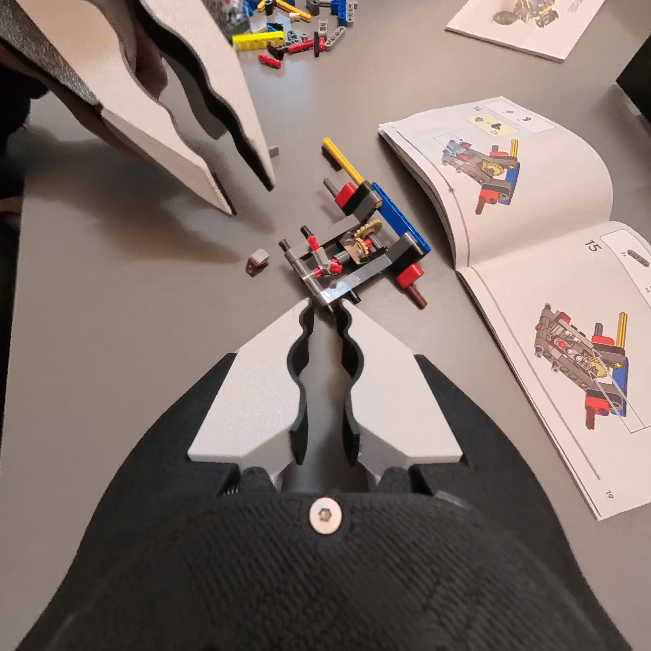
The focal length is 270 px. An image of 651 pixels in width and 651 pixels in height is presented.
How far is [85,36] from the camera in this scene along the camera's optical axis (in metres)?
0.113

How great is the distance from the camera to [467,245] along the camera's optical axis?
0.163m

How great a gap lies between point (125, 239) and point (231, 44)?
0.447ft

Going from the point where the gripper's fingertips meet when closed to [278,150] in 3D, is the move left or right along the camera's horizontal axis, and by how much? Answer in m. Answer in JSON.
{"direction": "left", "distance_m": 0.036}

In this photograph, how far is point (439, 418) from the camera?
0.072m

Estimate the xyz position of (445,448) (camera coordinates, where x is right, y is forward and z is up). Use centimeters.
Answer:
(2.9, 6.5, -2.9)

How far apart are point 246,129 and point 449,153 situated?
0.126 m

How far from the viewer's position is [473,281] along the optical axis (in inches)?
6.36

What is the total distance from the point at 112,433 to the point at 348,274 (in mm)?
161

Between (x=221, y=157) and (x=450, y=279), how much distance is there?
19.6 centimetres

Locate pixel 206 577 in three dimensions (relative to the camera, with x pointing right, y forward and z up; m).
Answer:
(-0.018, 0.043, -0.039)

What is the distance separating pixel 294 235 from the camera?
186 millimetres

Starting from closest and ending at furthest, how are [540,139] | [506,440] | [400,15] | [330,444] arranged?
[506,440], [330,444], [540,139], [400,15]

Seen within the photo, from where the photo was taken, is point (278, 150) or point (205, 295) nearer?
point (205, 295)

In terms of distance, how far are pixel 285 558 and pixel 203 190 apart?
0.522 ft

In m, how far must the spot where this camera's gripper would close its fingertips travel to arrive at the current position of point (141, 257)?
0.135

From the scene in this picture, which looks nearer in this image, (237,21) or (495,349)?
(495,349)

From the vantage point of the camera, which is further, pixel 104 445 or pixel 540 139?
pixel 540 139

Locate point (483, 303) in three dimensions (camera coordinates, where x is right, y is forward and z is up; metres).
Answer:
(0.091, 0.156, 0.013)

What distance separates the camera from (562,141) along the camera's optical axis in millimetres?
172

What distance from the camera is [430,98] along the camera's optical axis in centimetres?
22.1

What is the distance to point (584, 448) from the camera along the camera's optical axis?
131 mm

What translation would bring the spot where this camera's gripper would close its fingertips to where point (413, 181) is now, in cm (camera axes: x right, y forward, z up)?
(6.3, 4.2, 8.8)

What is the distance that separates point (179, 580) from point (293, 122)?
0.273 m

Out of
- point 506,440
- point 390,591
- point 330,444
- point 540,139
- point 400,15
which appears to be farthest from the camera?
point 400,15

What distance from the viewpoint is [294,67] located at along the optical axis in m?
0.246

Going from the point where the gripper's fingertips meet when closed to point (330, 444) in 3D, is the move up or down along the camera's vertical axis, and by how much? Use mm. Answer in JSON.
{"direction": "down", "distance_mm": 76}
